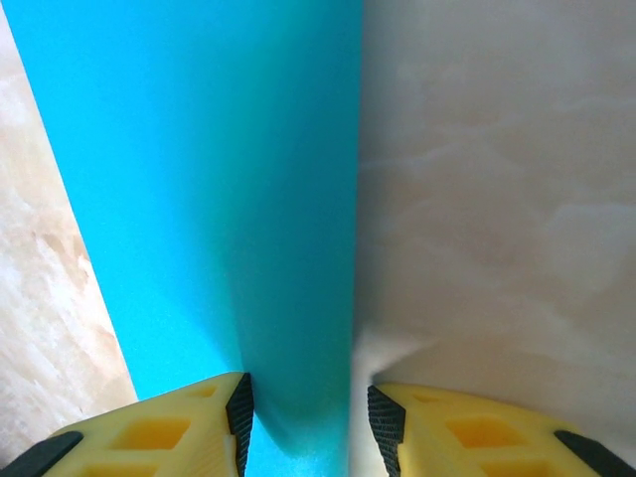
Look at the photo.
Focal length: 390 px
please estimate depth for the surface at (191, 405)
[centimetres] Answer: about 7.3 centimetres
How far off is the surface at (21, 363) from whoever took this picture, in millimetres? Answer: about 197 millimetres
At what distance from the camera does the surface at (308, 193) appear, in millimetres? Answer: about 71 millimetres
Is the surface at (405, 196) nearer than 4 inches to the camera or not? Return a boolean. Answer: true
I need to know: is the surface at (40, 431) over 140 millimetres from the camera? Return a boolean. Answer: true
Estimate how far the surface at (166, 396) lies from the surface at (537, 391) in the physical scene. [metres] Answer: about 0.069 metres
